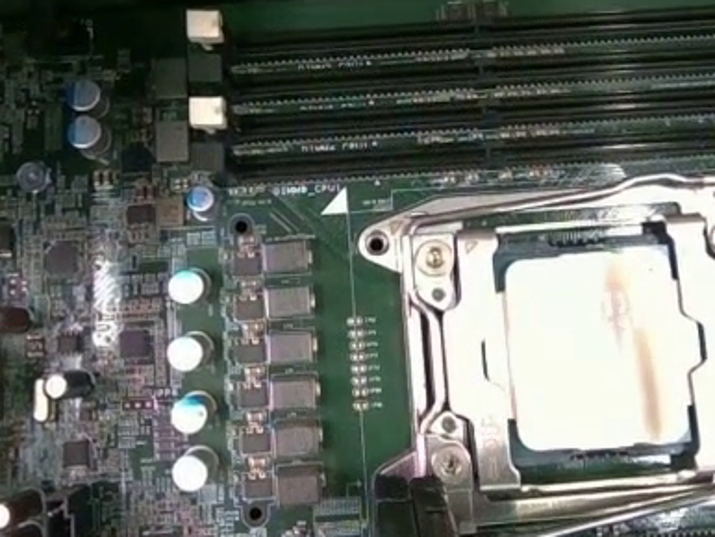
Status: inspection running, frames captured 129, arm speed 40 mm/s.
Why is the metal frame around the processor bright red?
The metal frame around the processor isn't red; it is silvery.

Is the green circuit board at x=108, y=376 less than 400 mm away from where the picture was taken?
Yes.

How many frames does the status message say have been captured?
129 frames

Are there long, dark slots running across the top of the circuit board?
Yes, several long dark slots run side by side across the top.

Give me the direct distance from the cpu cover at x=451, y=343 to the green circuit board at x=108, y=376. Use mm. Just the number.
80

Give me the range from the camera to the cpu cover at x=451, y=343. Use mm. Just the number.
168

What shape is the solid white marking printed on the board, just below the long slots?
The solid white marking is a triangle.

